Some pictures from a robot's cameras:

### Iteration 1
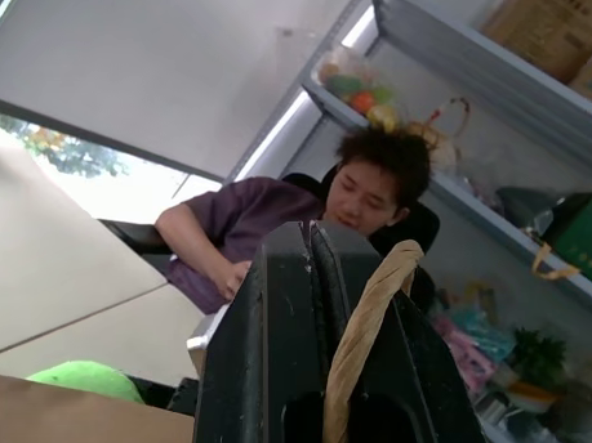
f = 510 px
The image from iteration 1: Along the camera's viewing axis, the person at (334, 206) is 113 cm out.

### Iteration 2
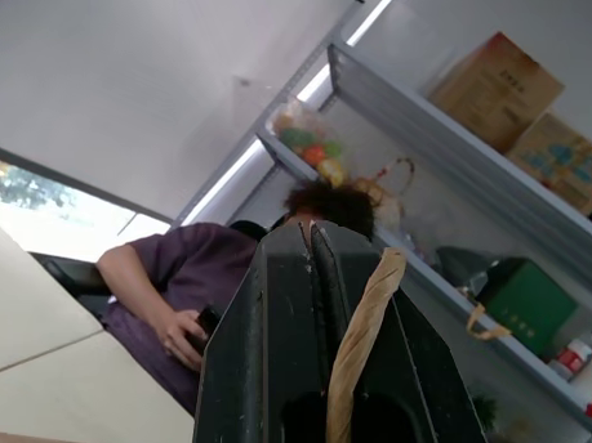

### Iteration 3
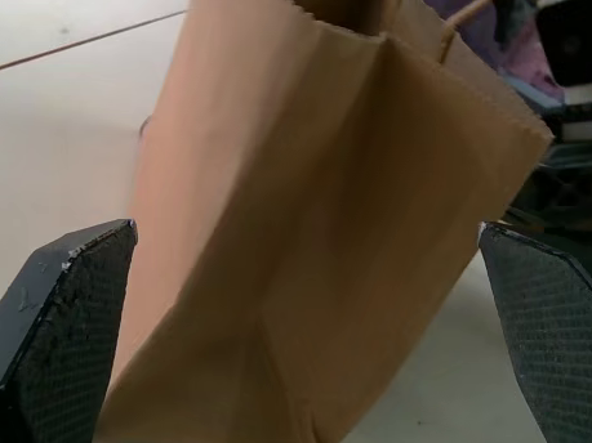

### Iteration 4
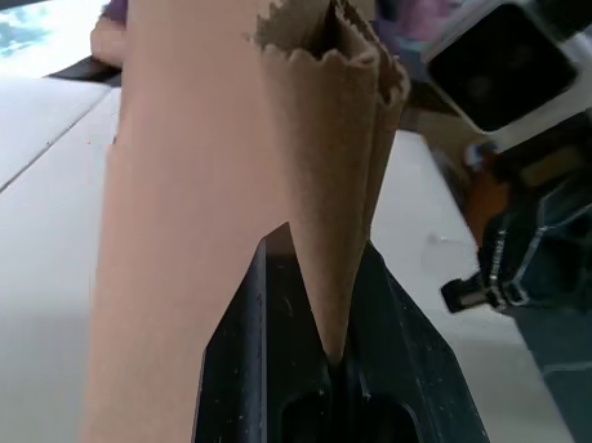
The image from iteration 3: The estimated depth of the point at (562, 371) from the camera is 8 cm.
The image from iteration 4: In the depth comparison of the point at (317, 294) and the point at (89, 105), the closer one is the point at (317, 294).
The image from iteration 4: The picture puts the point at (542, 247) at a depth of 16 cm.
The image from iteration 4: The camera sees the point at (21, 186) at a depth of 39 cm.
